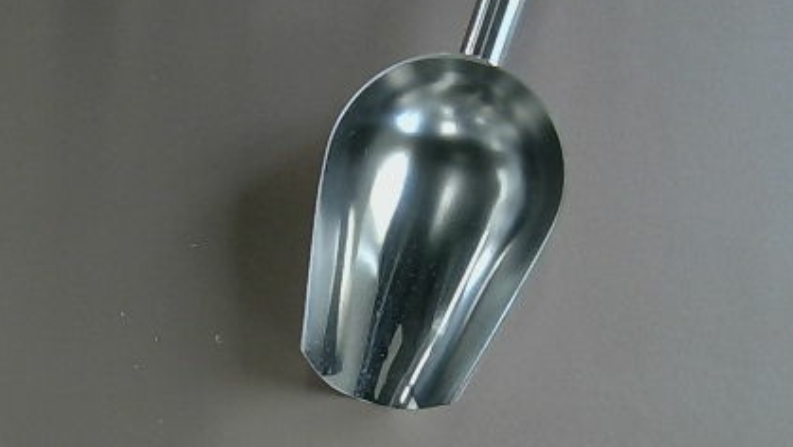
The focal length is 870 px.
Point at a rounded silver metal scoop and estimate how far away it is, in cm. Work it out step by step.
Location: (445, 165)
Edge pixels: (340, 117), (560, 152)
Span in the image = sqrt((560 - 340)^2 + (152 - 117)^2) = 223 px
True span: about 8.8 cm
Distance = focal length * true span / span in the image = 870 * 8.8 / 223 = 34.3 cm
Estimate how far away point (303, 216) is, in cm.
38.8
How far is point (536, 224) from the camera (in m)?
0.353
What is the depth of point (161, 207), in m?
0.389
